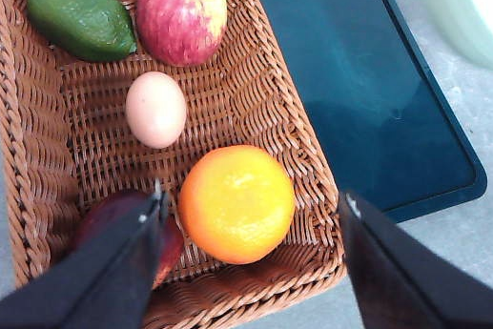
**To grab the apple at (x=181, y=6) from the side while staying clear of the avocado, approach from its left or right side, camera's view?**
right

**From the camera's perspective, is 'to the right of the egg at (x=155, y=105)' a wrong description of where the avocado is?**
yes

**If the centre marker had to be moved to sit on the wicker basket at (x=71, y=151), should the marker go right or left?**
left

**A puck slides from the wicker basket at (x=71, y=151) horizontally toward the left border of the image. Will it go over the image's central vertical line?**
no

